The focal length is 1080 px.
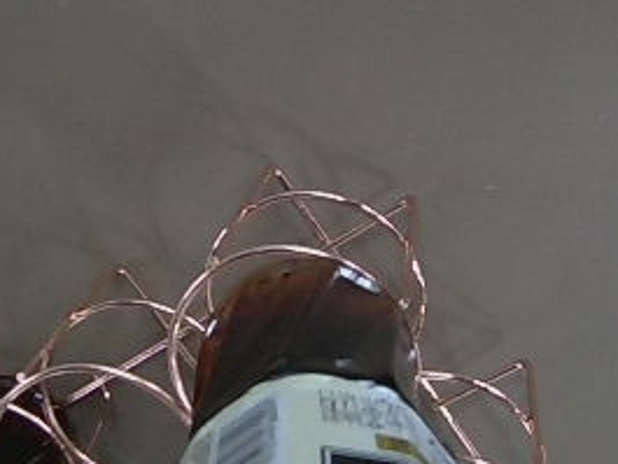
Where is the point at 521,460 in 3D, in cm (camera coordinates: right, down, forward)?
(9.7, 10.4, 50.6)

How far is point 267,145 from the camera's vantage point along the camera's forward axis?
0.46 m

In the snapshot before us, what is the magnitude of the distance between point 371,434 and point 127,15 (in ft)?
0.91

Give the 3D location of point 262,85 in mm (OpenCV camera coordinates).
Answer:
(-20, -62, 452)

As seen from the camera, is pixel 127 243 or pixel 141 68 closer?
pixel 141 68

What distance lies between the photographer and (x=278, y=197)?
466mm

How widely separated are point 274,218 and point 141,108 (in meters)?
0.07

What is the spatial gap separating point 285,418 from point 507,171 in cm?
25.7

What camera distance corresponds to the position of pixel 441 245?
1.548 feet

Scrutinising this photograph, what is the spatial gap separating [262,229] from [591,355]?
0.15m

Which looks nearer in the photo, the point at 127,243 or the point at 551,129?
the point at 551,129

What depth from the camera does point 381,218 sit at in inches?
18.33

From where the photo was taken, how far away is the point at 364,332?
10.91 inches

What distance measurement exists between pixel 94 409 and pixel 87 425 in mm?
10

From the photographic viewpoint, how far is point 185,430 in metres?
0.52

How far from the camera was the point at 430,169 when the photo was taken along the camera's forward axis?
46.0 cm

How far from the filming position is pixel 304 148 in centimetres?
46.1

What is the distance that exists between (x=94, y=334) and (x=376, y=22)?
19.5 centimetres

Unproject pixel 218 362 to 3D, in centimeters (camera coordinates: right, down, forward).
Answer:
(-2.6, 3.6, 30.2)

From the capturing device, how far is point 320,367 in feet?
0.84
